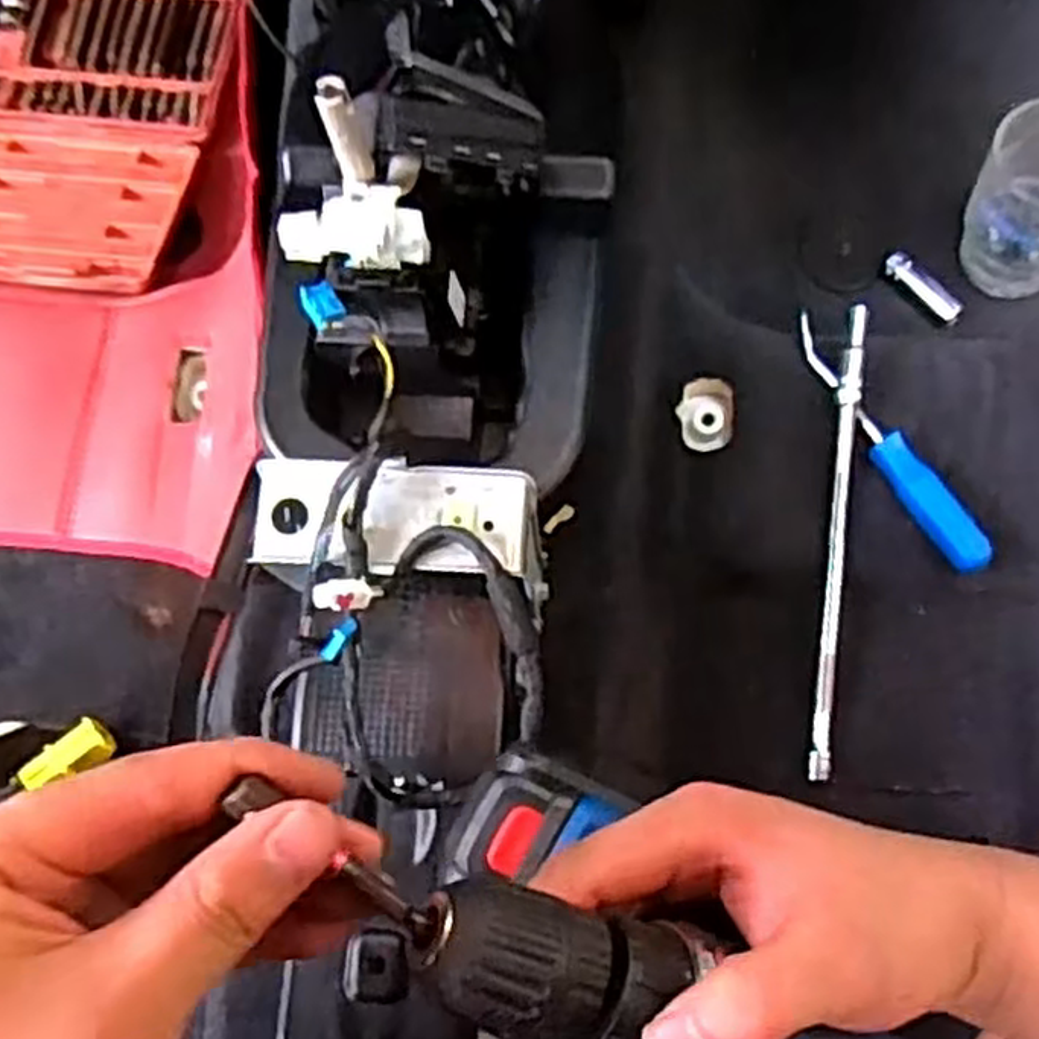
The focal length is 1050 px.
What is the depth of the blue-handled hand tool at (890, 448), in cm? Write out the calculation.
Edges: (799, 336), (983, 570)
True span across the view: about 19.2 cm
Apparent span = sqrt((983 - 799)^2 + (570 - 336)^2) = 298 px
Depth = focal length * true span / apparent span = 1050 * 19.2 / 298 = 67.7 cm
